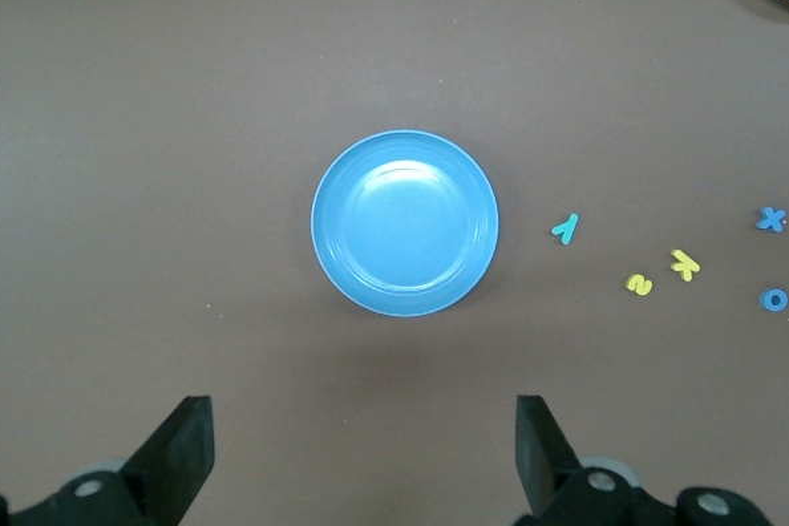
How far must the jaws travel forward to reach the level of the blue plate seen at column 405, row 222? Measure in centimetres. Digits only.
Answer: 39.8
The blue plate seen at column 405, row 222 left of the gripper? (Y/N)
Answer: N
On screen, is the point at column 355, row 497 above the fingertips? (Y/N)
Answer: N
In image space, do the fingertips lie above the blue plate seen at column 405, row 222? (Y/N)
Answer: N
